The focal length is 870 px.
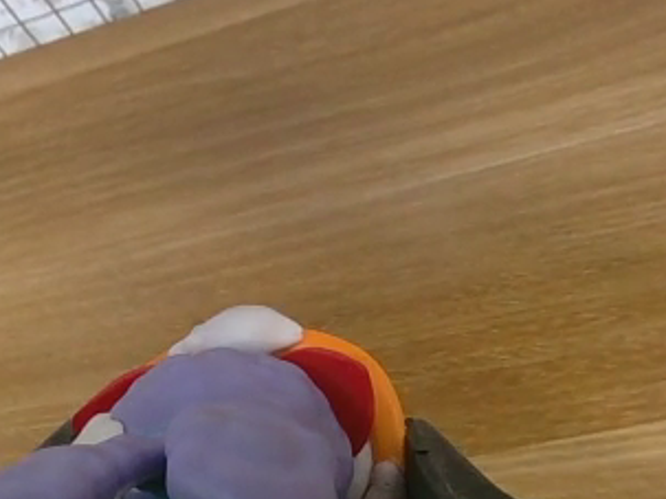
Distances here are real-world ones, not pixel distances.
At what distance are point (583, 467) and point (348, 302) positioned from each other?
0.072m

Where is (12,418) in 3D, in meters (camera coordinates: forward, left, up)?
(0.237, 0.091, -0.048)

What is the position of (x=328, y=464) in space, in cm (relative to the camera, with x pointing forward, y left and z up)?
(11.2, 0.1, -2.8)

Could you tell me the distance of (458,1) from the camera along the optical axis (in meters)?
0.262

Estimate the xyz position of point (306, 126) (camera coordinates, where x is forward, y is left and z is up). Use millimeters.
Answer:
(257, 8, 35)

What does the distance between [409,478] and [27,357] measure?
0.154 meters

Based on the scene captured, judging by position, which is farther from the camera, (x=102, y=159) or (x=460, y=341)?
(x=102, y=159)

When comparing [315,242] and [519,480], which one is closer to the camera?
[519,480]

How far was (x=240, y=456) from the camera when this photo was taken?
103 millimetres

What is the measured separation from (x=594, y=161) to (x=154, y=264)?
123mm

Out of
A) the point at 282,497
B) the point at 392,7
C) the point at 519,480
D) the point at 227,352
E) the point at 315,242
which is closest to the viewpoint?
the point at 282,497

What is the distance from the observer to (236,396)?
11.5 cm

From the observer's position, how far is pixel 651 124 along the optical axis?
0.752 ft

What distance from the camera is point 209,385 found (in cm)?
11.7

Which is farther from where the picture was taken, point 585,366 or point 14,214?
point 14,214

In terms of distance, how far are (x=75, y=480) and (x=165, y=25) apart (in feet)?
0.716

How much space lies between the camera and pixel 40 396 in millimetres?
238

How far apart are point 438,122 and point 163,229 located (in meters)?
0.084

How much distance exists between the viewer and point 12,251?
0.264 metres

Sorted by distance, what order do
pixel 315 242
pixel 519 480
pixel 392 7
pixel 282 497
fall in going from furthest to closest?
1. pixel 392 7
2. pixel 315 242
3. pixel 519 480
4. pixel 282 497

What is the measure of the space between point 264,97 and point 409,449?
15.8 cm

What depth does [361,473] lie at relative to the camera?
126 mm

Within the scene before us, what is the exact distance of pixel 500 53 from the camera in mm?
251
